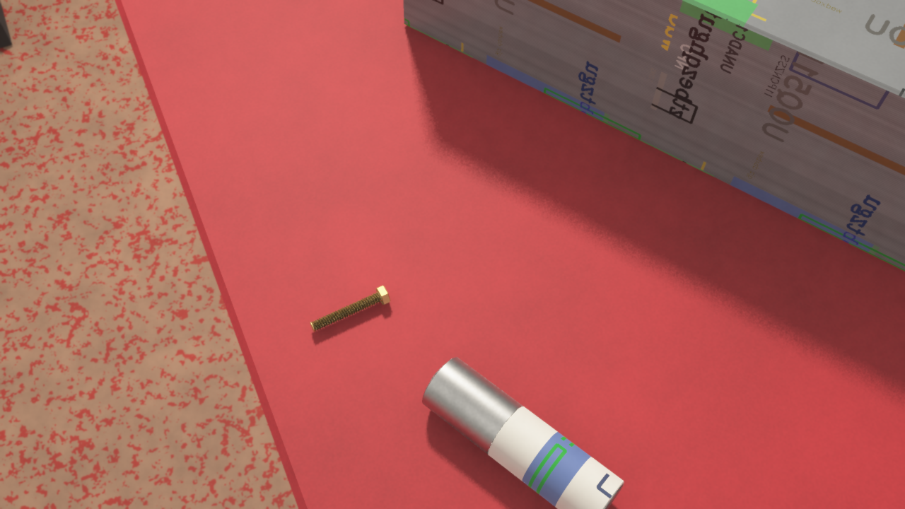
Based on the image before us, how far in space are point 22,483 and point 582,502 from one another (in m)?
1.131

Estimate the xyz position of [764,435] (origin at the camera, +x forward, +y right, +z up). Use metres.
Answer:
(0.229, 0.078, -0.045)

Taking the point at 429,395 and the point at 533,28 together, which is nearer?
the point at 429,395

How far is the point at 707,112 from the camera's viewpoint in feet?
0.828

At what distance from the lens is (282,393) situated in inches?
9.16

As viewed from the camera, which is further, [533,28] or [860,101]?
[533,28]

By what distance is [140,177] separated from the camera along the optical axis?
4.620 feet

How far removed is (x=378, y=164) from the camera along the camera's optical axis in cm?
27.1

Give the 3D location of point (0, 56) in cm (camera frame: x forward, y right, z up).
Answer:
(153.4, -75.3, 33.0)

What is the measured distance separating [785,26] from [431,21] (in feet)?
0.368

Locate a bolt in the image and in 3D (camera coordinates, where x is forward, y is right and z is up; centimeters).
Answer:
(352, 308), at (24.2, -2.6, -1.4)

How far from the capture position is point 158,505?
3.754 feet

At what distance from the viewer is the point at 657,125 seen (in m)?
0.268

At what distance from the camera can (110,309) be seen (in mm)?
1287

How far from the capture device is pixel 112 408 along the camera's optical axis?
121.0 cm

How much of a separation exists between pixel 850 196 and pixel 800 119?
0.027 metres

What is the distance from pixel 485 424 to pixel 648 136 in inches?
4.22

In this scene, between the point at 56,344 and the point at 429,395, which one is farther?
the point at 56,344
